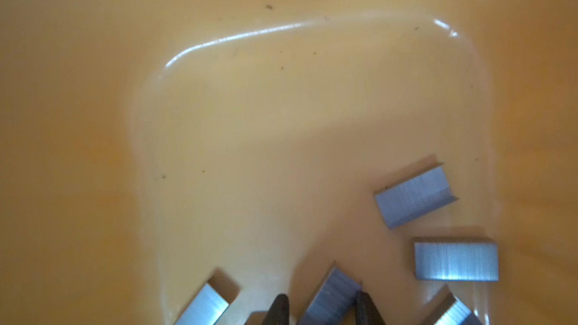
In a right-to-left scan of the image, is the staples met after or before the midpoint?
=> before
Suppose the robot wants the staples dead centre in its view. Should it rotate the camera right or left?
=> right
